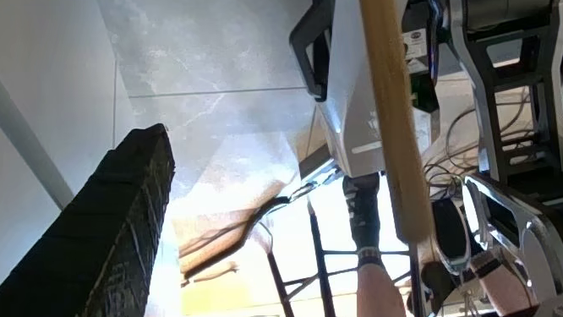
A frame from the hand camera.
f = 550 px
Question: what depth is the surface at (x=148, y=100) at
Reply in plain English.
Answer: About 1.071 meters.

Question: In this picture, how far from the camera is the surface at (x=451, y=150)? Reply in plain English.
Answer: The camera is 1.286 meters from the surface at (x=451, y=150).

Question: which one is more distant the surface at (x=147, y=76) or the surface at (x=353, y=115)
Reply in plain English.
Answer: Probably the surface at (x=147, y=76).

